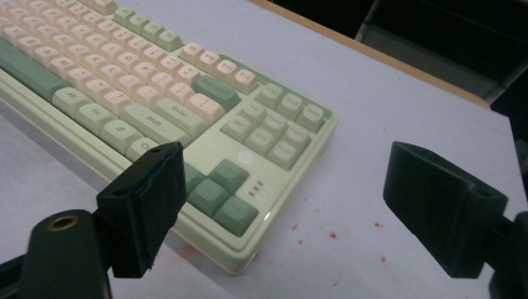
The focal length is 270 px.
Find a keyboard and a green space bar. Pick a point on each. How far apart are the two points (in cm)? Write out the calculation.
Keyboard: at (120, 85), depth ≈ 20.0 cm
Green space bar: at (19, 65), depth ≈ 19.1 cm
Difference across the image ≈ 6.8 cm
Depth difference = 20.0 - 19.1 = 0.9 cm
Straight-line distance = sqrt(difference across the image^2 + depth difference^2) = sqrt(6.8^2 + 0.9^2) = 6.9 cm
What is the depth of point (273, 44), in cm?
36.9
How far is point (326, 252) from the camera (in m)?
0.18
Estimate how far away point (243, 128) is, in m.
0.19
